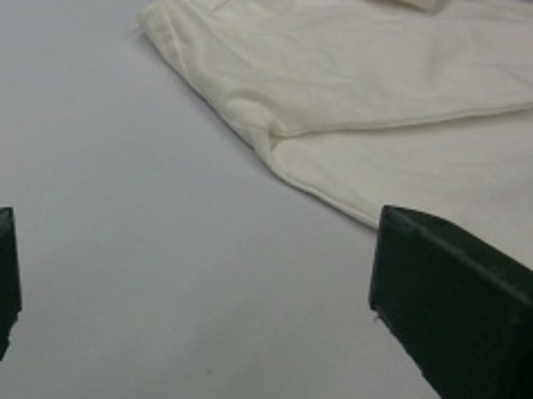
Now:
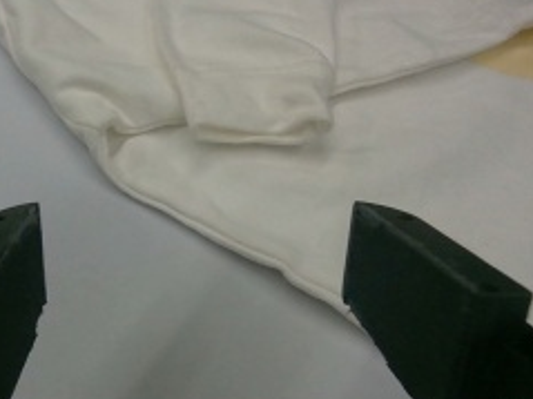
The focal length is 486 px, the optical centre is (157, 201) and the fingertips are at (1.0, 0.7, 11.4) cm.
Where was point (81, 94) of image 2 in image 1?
[246, 104]
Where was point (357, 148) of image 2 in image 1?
[473, 162]
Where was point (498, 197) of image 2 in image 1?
out of view
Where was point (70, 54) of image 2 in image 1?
[236, 73]
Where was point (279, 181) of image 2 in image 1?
[409, 181]
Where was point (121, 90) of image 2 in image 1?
[279, 102]
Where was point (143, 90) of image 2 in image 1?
[297, 103]
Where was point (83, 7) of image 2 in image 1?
[236, 42]
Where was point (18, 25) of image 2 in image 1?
[192, 51]
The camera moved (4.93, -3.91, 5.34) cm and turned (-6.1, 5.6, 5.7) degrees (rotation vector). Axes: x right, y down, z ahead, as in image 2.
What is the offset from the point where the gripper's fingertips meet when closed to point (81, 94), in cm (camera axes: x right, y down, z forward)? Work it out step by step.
Same point in image 1: (246, 104)
Lens distortion: small
Without the rotation = (246, 104) rotated by (6.1, -5.6, -5.7) degrees = (187, 44)
Disparity in x = 187 − 81 = 106 px
Pixels from centre = 187 − 157 = 30 px
Depth = (focal length × move right − pixels from centre × move ahead) / disparity = (486 × 4.93 − 30 × 5.34) / 106 = (2395.98 − 160.2) / 106 = 2235.78 / 106 = 21.1 cm
Right of the camera = (x − centre x) × depth / focal length = (81 − 157) × 21.1 / 486 = -3.3 cm
Down from the camera = (y − centre y) × depth / focal length = (94 − 201) × 21.1 / 486 = -4.6 cm
Offset = (right, down, depth) − fingertips = (-3.3, -4.6, 21.1) − (1.0, 0.7, 11.4) = (-4.3, -5.3, 9.7) cm
Is that point where the fingertips would close? no
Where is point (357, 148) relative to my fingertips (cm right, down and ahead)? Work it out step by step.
Same point in image 1: (473, 162)
Lens distortion: small
Without the rotation = (473, 162) rotated by (6.1, -5.6, -5.7) degrees = (406, 85)
Disparity in y = 85 − 148 = -63 px
Pixels from centre = 85 − 201 = -116 px
Depth = (focal length × move down − pixels from centre × move ahead) / disparity = (486 × (-3.91) − (-116) × 5.34) / (-63) = (-1900.26 − (-619.44)) / (-63) = -1280.82 / (-63) = 20.3 cm
Right of the camera = (x − centre x) × depth / focal length = (357 − 157) × 20.3 / 486 = 8.4 cm
Down from the camera = (y − centre y) × depth / focal length = (148 − 201) × 20.3 / 486 = -2.2 cm
Offset = (right, down, depth) − fingertips = (8.4, -2.2, 20.3) − (1.0, 0.7, 11.4) = (7.4, -2.9, 8.9) cm
Is that point where the fingertips would close? no
